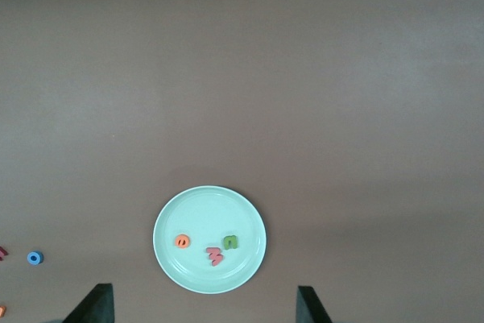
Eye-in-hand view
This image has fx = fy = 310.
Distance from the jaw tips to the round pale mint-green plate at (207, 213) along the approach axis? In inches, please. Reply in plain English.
The remaining forward travel before the fingers are even with the round pale mint-green plate at (207, 213) is 15.4 inches.

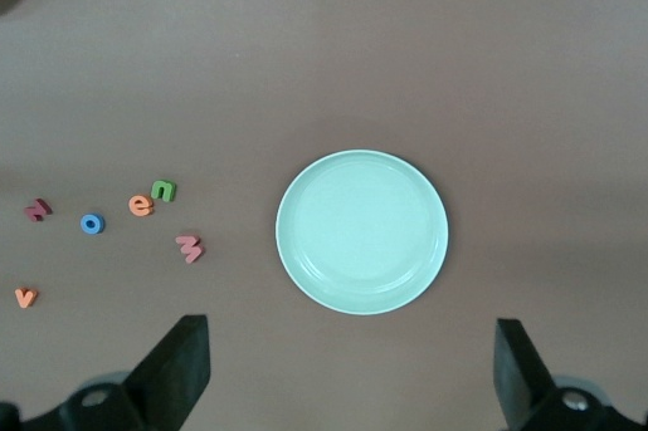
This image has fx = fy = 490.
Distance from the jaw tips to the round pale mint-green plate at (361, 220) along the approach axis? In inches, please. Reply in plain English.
The remaining forward travel before the fingers are even with the round pale mint-green plate at (361, 220) is 16.1 inches.

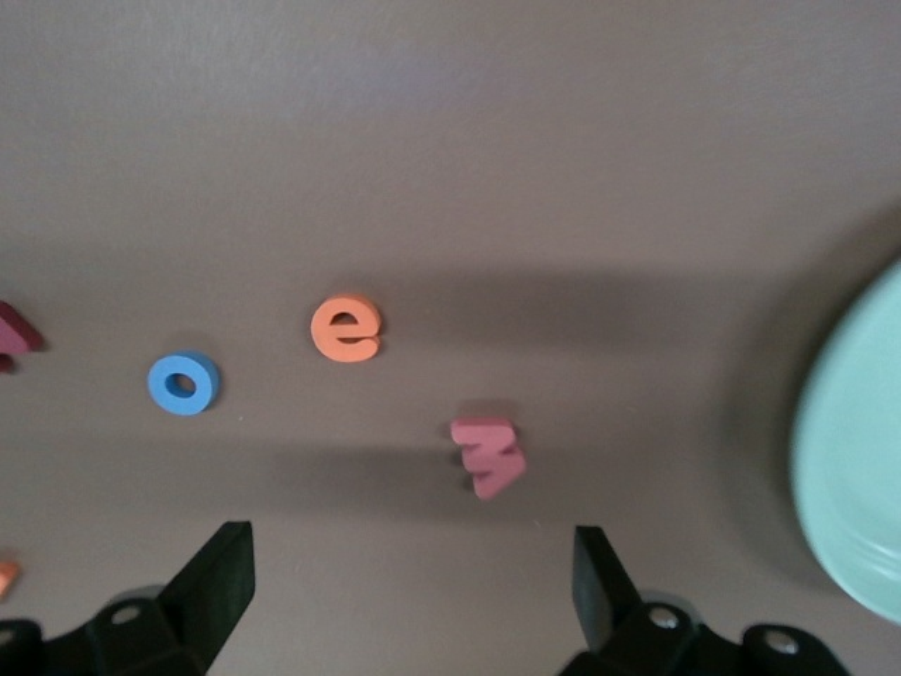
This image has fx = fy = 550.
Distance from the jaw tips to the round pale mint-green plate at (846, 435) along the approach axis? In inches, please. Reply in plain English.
The remaining forward travel before the fingers are even with the round pale mint-green plate at (846, 435) is 2.4 inches.

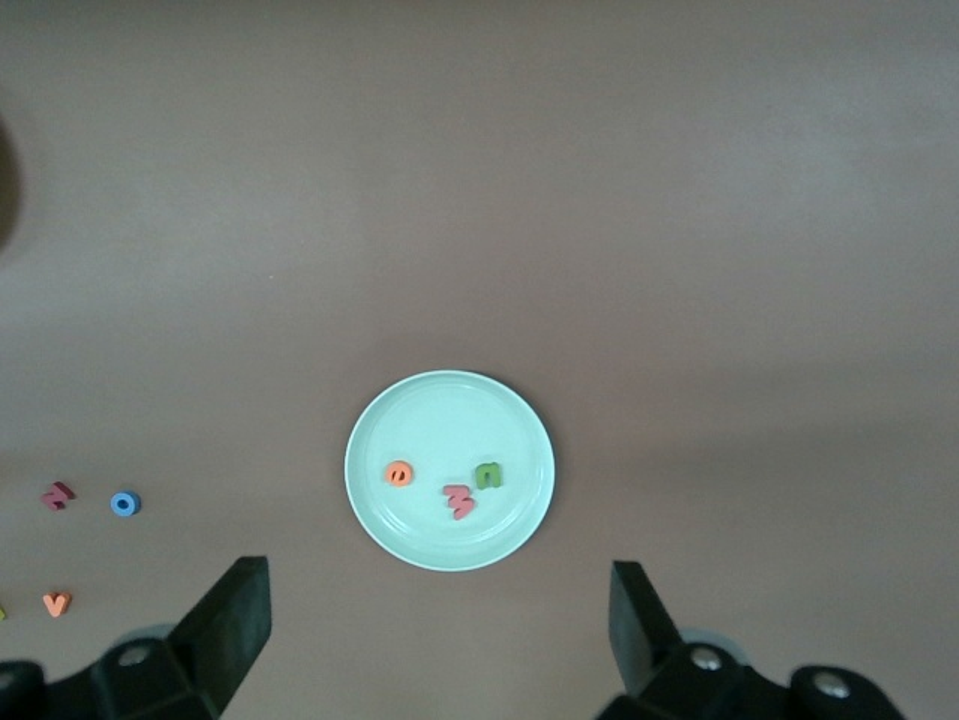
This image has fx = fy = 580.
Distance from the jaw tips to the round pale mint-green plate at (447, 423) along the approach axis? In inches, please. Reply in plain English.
The remaining forward travel before the fingers are even with the round pale mint-green plate at (447, 423) is 15.5 inches.

